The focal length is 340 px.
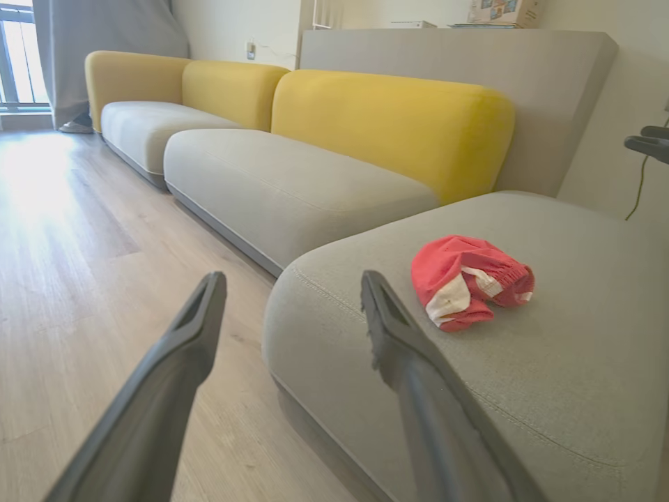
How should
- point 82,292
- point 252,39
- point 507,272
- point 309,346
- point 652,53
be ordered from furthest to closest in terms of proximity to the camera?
1. point 252,39
2. point 652,53
3. point 82,292
4. point 309,346
5. point 507,272

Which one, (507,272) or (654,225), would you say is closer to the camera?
(507,272)

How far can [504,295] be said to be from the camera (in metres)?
0.484

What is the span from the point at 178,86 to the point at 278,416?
7.993 feet

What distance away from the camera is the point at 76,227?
1.216 m

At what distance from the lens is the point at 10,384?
628mm

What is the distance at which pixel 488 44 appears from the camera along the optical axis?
123.5 cm

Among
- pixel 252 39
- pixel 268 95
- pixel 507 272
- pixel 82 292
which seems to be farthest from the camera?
pixel 252 39

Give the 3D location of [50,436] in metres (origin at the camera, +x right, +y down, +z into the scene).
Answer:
(-0.513, 0.338, 0.562)

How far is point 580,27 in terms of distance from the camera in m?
1.220

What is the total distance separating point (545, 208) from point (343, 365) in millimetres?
854

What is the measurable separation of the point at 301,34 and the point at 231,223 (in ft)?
4.425

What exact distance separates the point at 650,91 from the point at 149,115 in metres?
2.078

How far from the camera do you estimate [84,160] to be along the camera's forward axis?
6.390 feet

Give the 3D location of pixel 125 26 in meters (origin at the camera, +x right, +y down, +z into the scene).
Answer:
(-1.634, -1.765, 2.415)

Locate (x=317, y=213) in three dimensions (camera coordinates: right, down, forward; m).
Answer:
(-0.046, -0.098, 0.874)

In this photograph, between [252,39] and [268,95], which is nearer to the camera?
[268,95]

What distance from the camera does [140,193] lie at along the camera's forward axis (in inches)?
62.90

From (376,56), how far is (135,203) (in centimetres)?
130.9

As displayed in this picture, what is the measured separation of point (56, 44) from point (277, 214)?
2.628 metres

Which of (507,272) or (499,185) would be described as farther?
(499,185)

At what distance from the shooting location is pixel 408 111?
4.000 ft

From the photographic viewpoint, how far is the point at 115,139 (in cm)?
189.0
